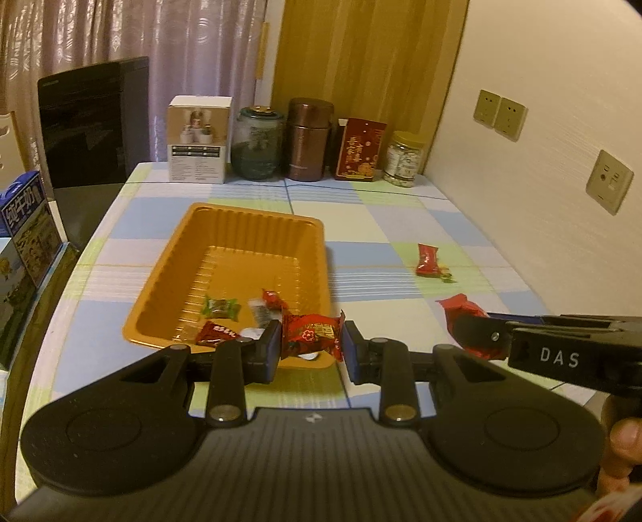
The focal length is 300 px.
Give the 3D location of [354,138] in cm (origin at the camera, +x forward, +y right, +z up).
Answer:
(68.6, 10.3, 27.9)

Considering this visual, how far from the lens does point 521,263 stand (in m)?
0.55

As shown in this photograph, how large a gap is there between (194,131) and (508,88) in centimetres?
72.8

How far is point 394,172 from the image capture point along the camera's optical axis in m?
0.77

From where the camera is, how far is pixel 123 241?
44.1 cm

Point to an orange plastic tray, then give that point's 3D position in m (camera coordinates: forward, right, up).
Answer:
(249, 225), at (0.463, -0.098, 0.045)

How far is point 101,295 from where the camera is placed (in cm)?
34.6

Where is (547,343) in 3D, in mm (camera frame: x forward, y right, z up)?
(98, 105, -40)

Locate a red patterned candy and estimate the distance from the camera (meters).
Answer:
(309, 335), 0.147 meters

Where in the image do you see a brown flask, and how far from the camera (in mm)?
(309,139), 662 mm

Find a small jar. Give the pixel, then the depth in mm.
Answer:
(403,159), 745 mm

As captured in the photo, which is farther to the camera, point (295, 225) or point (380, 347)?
point (295, 225)

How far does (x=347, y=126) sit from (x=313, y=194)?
0.604 feet

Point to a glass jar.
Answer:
(258, 143)

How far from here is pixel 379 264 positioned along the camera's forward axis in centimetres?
50.9

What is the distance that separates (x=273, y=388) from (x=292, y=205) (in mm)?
407

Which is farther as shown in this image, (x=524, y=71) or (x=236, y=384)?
(x=524, y=71)

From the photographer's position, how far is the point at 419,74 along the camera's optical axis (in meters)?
0.69

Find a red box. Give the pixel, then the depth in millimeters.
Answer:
(359,149), 707 millimeters

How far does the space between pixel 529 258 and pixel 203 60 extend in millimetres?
1556

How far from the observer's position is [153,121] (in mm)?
1326

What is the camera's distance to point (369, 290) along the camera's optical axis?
45.0 cm
